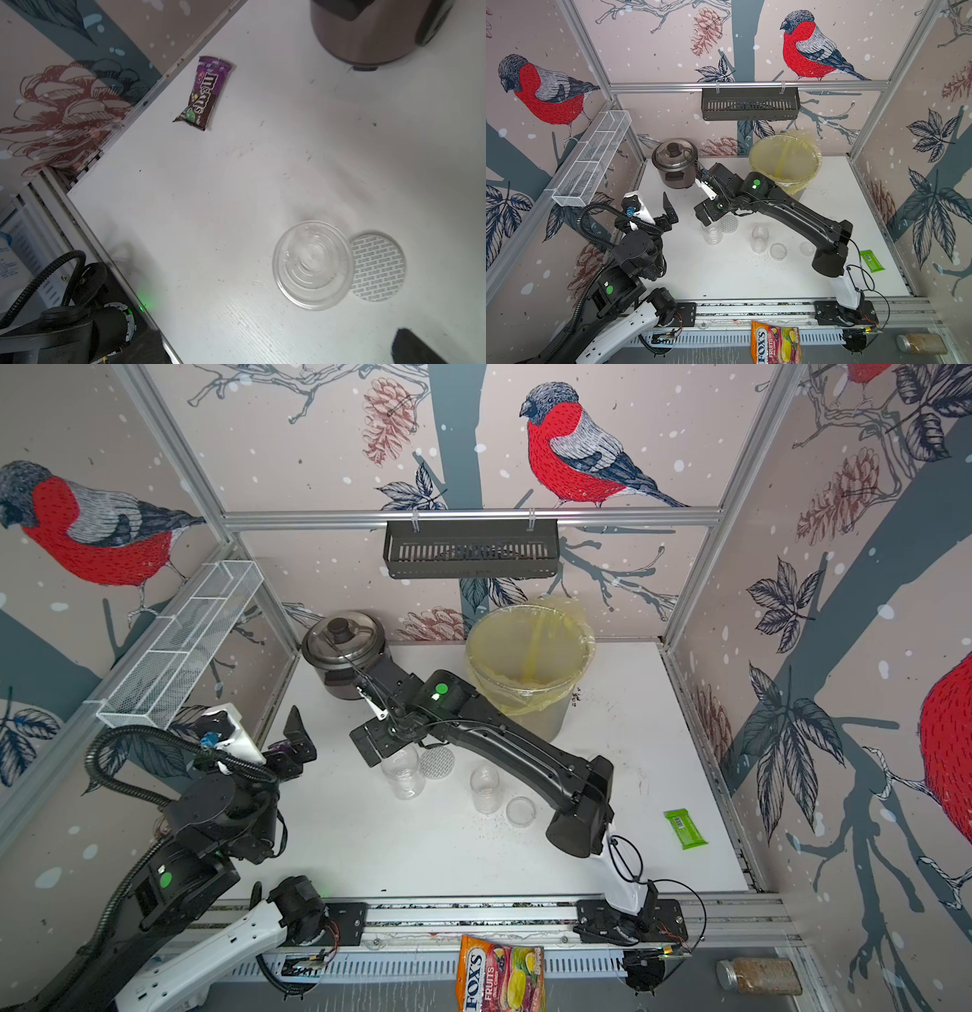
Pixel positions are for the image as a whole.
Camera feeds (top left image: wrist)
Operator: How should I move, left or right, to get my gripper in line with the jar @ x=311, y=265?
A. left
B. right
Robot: B
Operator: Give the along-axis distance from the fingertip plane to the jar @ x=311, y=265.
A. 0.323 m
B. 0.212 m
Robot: B
